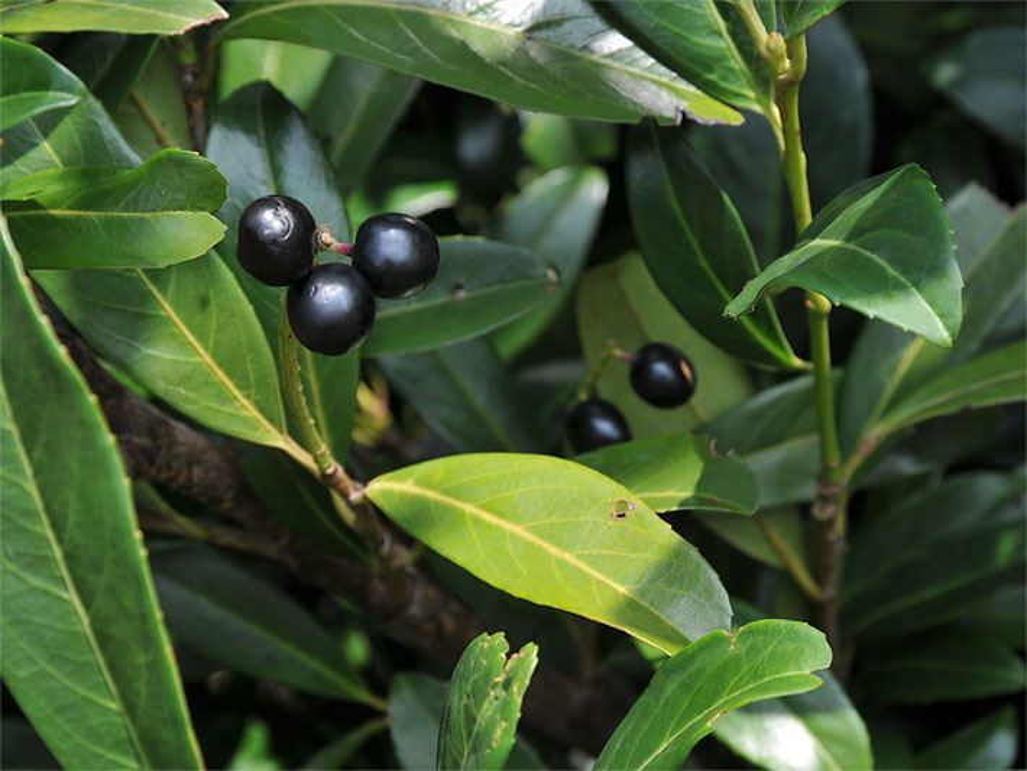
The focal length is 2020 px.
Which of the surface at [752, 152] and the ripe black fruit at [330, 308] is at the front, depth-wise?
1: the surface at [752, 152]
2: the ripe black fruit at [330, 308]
2

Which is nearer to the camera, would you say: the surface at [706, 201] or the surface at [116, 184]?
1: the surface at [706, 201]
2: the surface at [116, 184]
2

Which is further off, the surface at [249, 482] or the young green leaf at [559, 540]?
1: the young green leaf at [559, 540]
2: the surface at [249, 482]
2

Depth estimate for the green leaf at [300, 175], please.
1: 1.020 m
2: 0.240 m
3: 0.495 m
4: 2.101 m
2

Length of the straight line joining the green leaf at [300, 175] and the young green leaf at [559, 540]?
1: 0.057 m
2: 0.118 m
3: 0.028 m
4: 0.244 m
1

